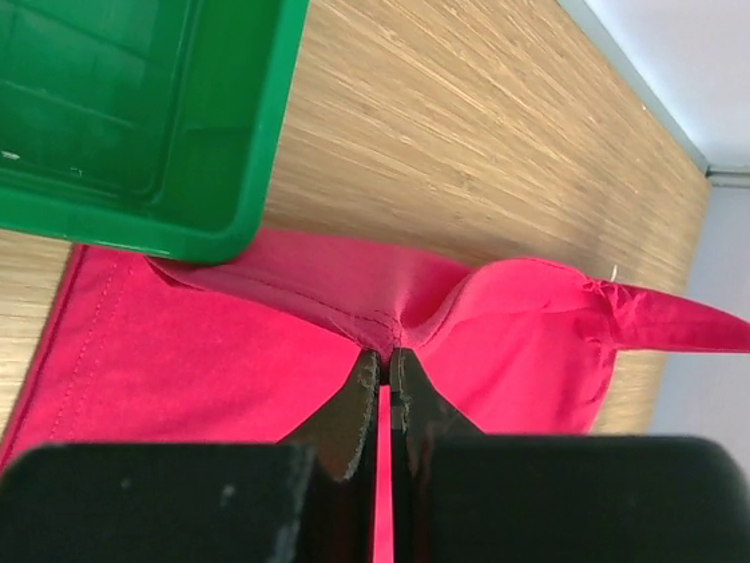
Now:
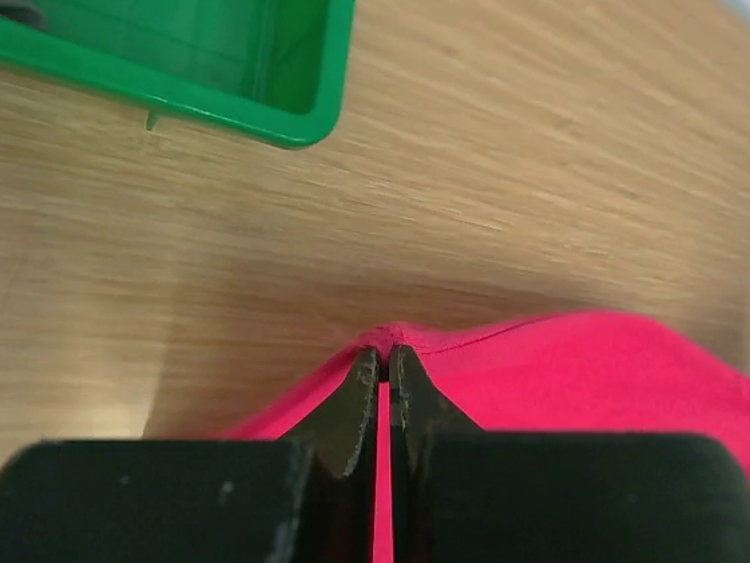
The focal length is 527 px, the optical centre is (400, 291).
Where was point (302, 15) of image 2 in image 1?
[223, 99]
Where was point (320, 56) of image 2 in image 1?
[243, 167]
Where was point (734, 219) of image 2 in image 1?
[591, 260]
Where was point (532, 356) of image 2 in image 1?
hidden
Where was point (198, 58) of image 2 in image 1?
[92, 119]
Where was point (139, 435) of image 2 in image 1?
hidden
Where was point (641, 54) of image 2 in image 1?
[539, 111]
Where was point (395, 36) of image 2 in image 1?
[313, 93]
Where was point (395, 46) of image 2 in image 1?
[312, 103]
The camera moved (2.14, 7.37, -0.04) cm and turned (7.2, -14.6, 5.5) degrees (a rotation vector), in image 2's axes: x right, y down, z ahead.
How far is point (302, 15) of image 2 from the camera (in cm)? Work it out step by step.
Same point in image 1: (223, 99)
Lens distortion: small
Without the rotation = (223, 99) rotated by (-7.2, 14.6, -5.5) degrees = (354, 189)
Parallax in y = 189 − 15 = 174 px
Pixels from centre = 189 − 291 = -102 px
Depth = (focal length × move down − pixels from centre × move ahead) ÷ parallax = (527 × 7.37 − (-102) × (-0.04)) ÷ 174 = (3883.99 − 4.08) ÷ 174 = 3879.91 ÷ 174 = 22.3 cm
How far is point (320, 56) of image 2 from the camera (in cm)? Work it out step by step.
Same point in image 1: (243, 167)
Lens distortion: small
Without the rotation = (243, 167) rotated by (-7.2, 14.6, -5.5) degrees = (376, 248)
Parallax in y = 248 − 56 = 192 px
Pixels from centre = 248 − 291 = -43 px
Depth = (focal length × move down − pixels from centre × move ahead) ÷ parallax = (527 × 7.37 − (-43) × (-0.04)) ÷ 192 = (3883.99 − 1.72) ÷ 192 = 3882.27 ÷ 192 = 20.2 cm
